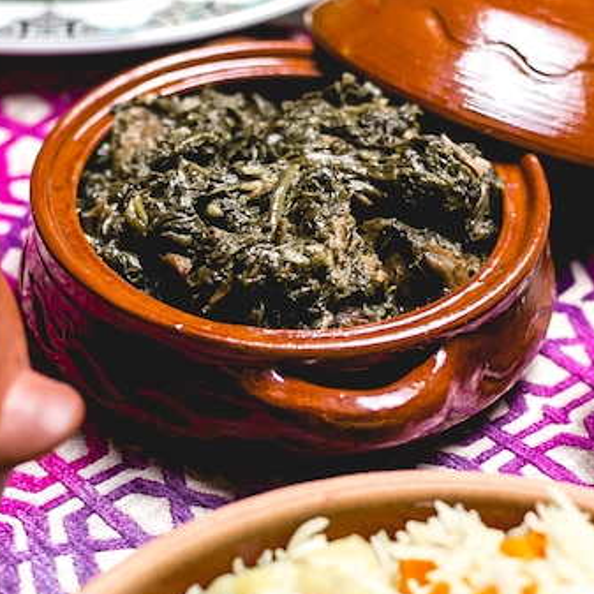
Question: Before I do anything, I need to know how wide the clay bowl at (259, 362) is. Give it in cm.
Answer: 16.0

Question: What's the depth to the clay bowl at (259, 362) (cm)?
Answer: 57.0

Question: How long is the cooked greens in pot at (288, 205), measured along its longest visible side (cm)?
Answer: 13.7

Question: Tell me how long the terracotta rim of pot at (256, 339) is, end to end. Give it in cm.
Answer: 16.3

